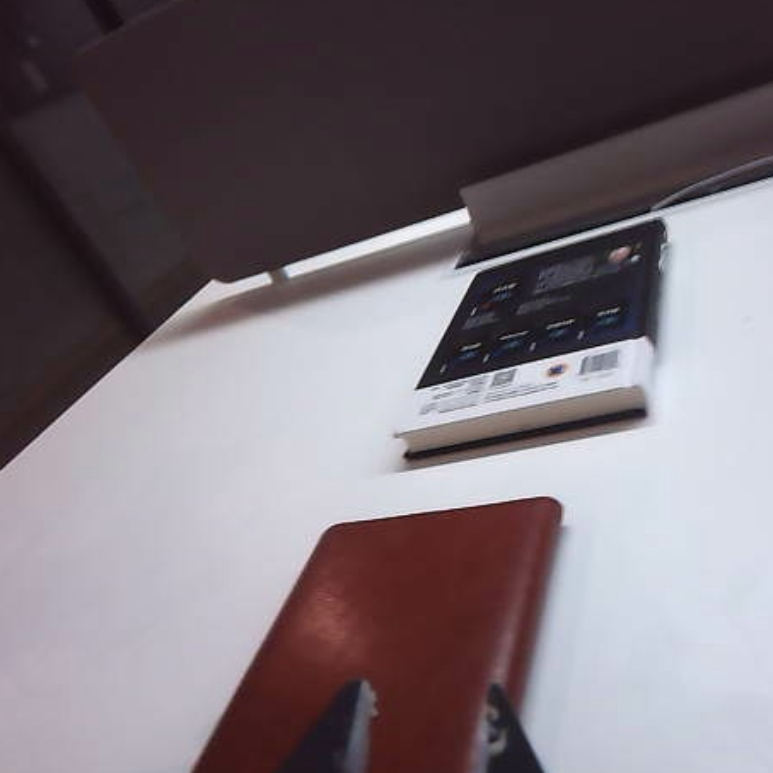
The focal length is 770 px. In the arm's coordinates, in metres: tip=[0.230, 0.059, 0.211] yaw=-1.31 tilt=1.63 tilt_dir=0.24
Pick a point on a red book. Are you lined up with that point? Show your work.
Red book: pixel (398, 640)
Spot straight below the gripper: below the picture
Offset right in the picture: about -0.121 m
Offset up in the picture: about 0.196 m
Picture right, in the arm's axes = (cos(yaw), sin(yaw)) = (cos(-1.31), sin(-1.31)) = (0.258, -0.966)
Picture up, in the arm's axes = (-sin(yaw), cos(yaw)) = (0.966, 0.258)
Move = offset right * picture right + offset up * picture up = -0.121 * (0.258, -0.966) + 0.196 * (0.966, 0.258) = (0.158, 0.167) m
New position = tip + move = (0.230, 0.059) + (0.158, 0.167) = (0.388, 0.226) m
Length of the move = sqrt(0.158^2 + 0.167^2) = 0.230 m
Lined up (within 0.02 m)? 0.230 >= 0.02, so no
